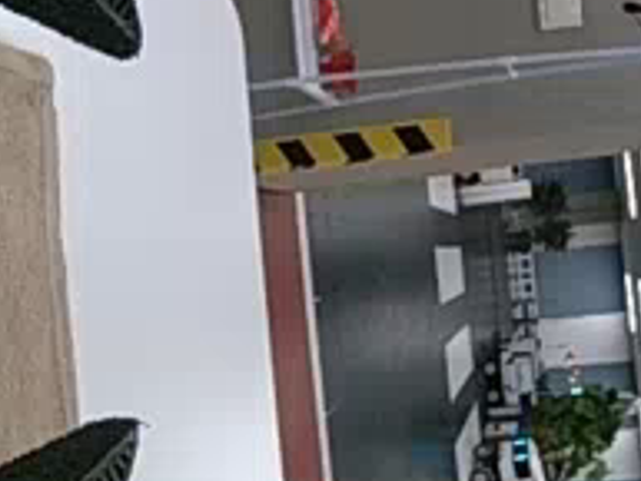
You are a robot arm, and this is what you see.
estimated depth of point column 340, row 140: 2250 millimeters
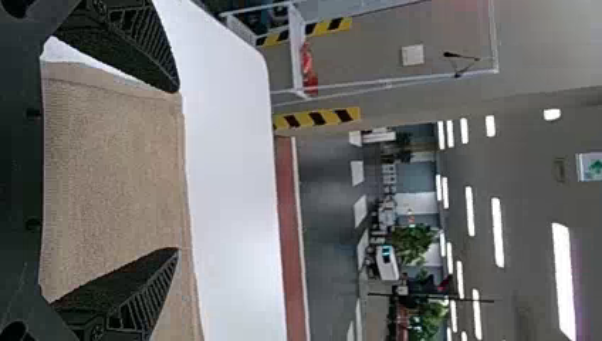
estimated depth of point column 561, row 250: 3381 millimeters
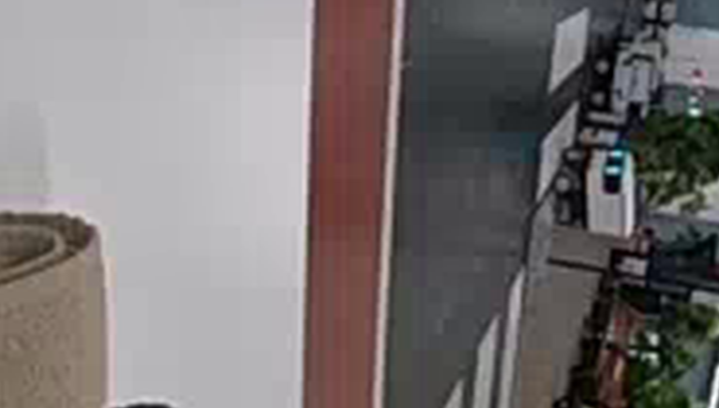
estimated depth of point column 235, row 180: 518 millimeters
